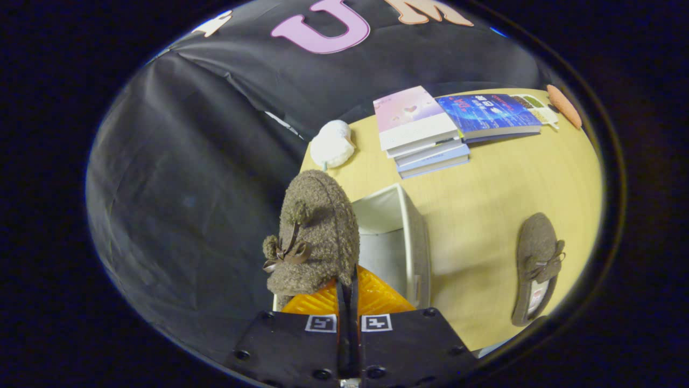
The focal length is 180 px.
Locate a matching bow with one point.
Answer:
(538, 264)

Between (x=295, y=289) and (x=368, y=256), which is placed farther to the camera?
(x=368, y=256)

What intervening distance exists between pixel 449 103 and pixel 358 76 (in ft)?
1.271

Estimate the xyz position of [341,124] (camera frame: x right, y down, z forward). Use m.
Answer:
(-0.024, -0.272, 0.503)

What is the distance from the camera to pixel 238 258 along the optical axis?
19.98 inches

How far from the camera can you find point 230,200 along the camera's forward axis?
1.718 feet

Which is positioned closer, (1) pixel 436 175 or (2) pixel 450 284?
(2) pixel 450 284

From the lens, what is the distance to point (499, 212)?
232mm

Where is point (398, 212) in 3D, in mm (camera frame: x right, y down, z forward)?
(70, 18, 244)

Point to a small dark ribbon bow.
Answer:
[293, 254]

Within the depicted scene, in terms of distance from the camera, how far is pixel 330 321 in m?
0.063

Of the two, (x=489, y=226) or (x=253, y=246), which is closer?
(x=489, y=226)

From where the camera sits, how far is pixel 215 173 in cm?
47.9

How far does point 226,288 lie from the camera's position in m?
0.433

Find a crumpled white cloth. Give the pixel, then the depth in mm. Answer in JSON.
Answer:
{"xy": [332, 144], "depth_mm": 456}

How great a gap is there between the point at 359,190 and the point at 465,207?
0.260m

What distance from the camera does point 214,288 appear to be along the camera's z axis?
393mm

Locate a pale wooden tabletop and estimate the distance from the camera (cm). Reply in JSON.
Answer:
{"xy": [484, 215], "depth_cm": 24.9}

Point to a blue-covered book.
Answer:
[492,116]

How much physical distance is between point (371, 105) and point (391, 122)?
15.10 inches

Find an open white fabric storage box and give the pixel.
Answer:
(414, 237)

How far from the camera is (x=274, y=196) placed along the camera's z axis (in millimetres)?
693

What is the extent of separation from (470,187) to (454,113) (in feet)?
0.631
